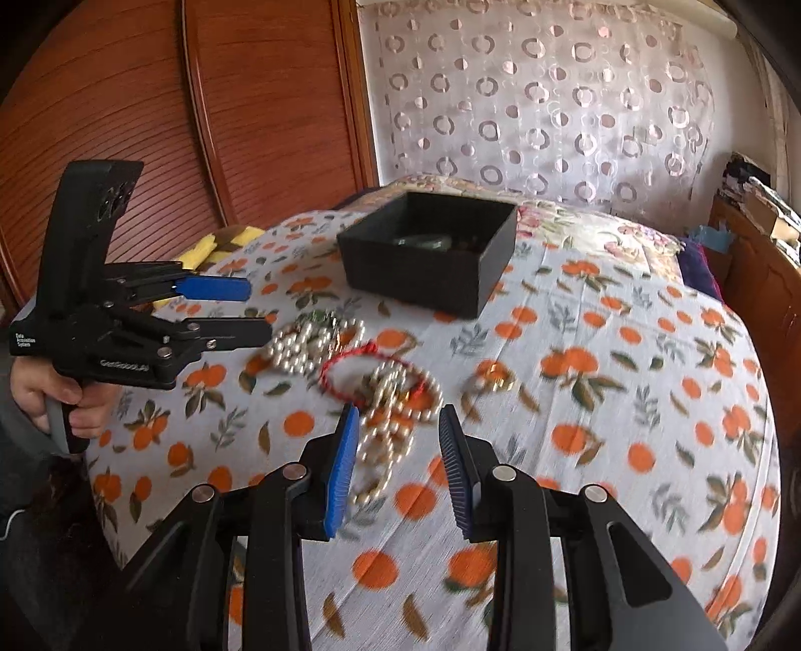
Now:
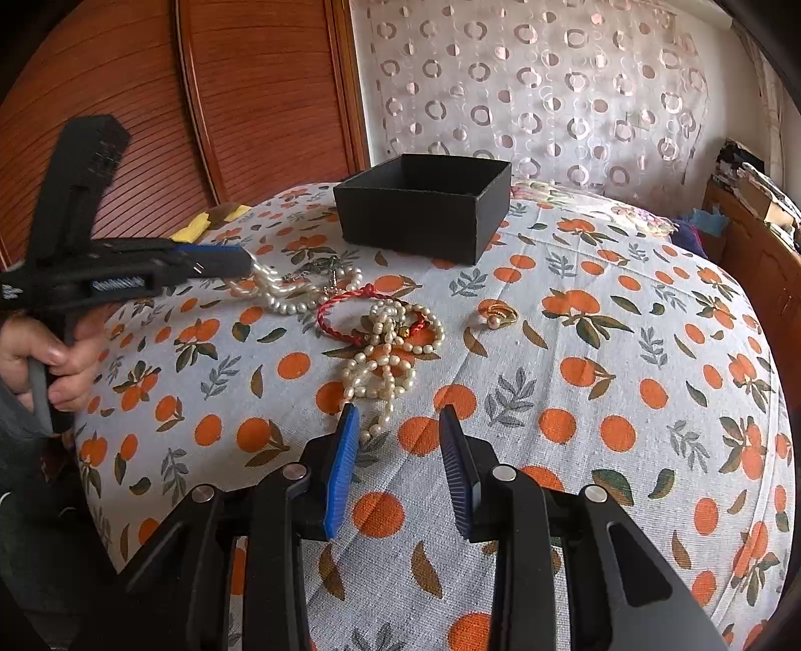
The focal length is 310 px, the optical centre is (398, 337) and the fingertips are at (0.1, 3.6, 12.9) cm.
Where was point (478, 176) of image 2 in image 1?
[484, 217]
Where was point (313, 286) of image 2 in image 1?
[317, 339]
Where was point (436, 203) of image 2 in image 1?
[439, 260]
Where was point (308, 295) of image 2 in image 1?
[312, 350]
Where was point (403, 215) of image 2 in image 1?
[406, 268]
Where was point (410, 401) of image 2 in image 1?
[407, 468]
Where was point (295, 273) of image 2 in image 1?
[299, 320]
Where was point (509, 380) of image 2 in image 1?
[501, 448]
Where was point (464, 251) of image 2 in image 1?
[466, 306]
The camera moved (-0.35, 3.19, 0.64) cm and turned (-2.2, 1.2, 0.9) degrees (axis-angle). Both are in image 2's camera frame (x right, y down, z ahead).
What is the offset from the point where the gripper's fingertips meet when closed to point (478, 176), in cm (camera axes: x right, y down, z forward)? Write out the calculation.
Same point in image 1: (484, 217)
Lens distortion: too large to triangulate
Estimated depth ≈ 27.8 cm
Right of the camera ≈ 8.2 cm
Down from the camera ≈ -16.6 cm
Offset = (right, down, depth) − fingertips = (8.2, -16.6, 27.8) − (0.1, 3.6, 12.9) = (8.1, -20.2, 14.9) cm
Is that point where the fingertips would close? no
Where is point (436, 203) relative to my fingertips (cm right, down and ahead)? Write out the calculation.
Same point in image 1: (439, 260)
Lens distortion: too large to triangulate
Estimated depth ≈ 20.2 cm
Right of the camera ≈ 2.7 cm
Down from the camera ≈ -9.5 cm
Offset = (right, down, depth) − fingertips = (2.7, -9.5, 20.2) − (0.1, 3.6, 12.9) = (2.6, -13.1, 7.3) cm
Is that point where the fingertips would close? no
